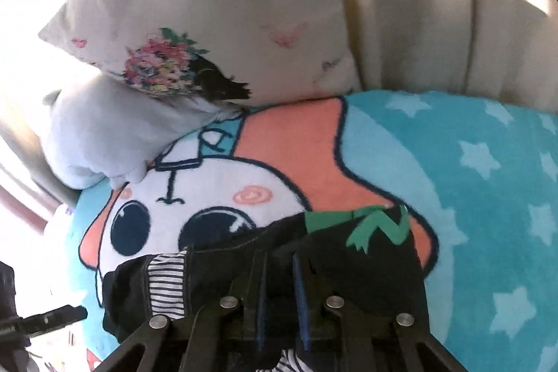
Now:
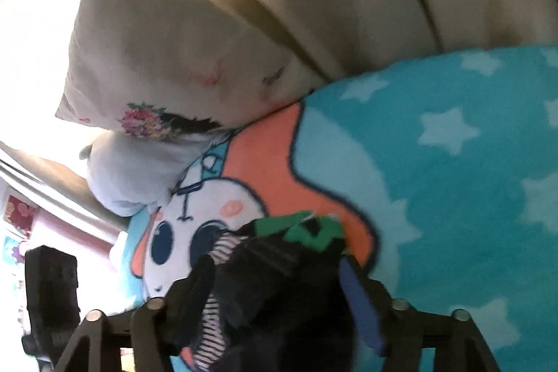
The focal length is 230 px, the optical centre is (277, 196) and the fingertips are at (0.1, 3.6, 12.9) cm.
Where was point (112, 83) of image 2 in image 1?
out of view
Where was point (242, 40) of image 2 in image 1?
[335, 15]
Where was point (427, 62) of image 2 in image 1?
[460, 100]
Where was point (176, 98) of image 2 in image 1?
[233, 44]
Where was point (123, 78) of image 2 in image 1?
out of view
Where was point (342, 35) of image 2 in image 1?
[392, 51]
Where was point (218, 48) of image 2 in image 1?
[312, 11]
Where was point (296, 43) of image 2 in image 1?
[358, 41]
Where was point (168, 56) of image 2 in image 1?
out of view
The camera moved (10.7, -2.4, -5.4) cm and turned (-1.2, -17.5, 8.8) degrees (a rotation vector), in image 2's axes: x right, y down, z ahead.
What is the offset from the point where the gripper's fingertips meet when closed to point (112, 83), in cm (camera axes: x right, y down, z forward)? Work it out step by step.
Match in image 1: out of view, so can't triangulate
Depth: about 18.3 cm
Right of the camera: about -18.4 cm
Down from the camera: about -12.6 cm
Offset = (right, down, depth) - fingertips = (-18.4, -12.6, 18.3) - (0.1, 3.6, 12.9) = (-18.5, -16.2, 5.4) cm
Between the fingers? no
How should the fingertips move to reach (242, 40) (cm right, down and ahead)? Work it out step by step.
Match in image 1: (335, 15)
Lens distortion: too large to triangulate
Depth: about 19.3 cm
Right of the camera: about -3.6 cm
Down from the camera: about -15.9 cm
Offset = (right, down, depth) - fingertips = (-3.6, -15.9, 19.3) - (0.1, 3.6, 12.9) = (-3.7, -19.5, 6.4) cm
Between the fingers? no
